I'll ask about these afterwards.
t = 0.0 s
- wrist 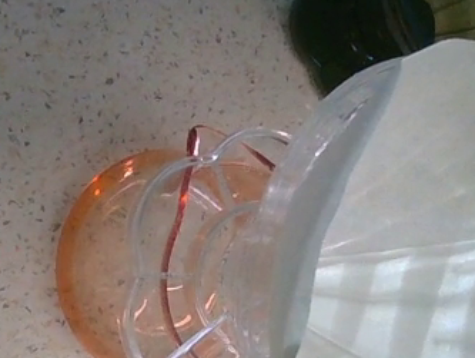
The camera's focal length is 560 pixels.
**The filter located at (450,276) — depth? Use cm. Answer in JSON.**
{"result_cm": 15.9}

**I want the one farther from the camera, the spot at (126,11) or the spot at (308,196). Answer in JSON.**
{"result": "spot at (126,11)"}

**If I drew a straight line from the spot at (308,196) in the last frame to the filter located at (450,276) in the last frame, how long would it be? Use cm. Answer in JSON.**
{"result_cm": 8.0}

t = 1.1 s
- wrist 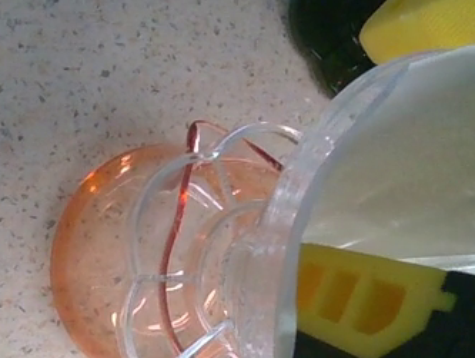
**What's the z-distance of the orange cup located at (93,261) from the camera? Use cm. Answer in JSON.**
{"result_cm": 23.7}

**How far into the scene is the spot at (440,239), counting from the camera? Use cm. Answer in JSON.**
{"result_cm": 13.9}

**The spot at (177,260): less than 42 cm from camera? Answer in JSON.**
{"result": true}

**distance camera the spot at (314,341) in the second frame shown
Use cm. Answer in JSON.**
{"result_cm": 11.0}

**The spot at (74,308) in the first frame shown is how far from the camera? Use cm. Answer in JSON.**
{"result_cm": 23.7}

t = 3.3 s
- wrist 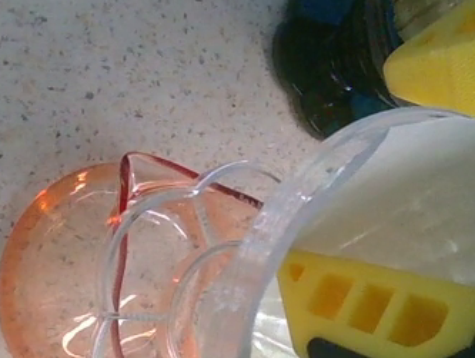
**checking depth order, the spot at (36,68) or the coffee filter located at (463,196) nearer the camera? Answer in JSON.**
{"result": "coffee filter located at (463,196)"}

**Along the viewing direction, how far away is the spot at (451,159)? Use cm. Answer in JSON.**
{"result_cm": 11.9}

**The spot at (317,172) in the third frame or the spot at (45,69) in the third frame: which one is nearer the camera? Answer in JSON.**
{"result": "spot at (317,172) in the third frame"}

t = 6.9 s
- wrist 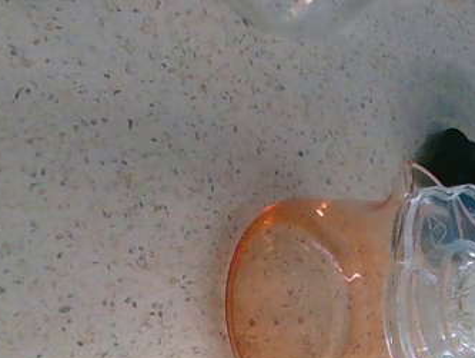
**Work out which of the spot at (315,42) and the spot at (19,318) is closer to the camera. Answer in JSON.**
{"result": "spot at (19,318)"}

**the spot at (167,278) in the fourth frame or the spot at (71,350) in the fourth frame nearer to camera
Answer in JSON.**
{"result": "spot at (71,350) in the fourth frame"}

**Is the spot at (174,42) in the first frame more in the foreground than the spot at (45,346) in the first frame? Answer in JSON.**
{"result": false}

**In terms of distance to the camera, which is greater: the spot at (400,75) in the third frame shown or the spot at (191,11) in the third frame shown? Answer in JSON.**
{"result": "spot at (191,11) in the third frame shown"}

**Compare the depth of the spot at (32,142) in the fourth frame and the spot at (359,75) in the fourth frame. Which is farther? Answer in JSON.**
{"result": "spot at (359,75) in the fourth frame"}

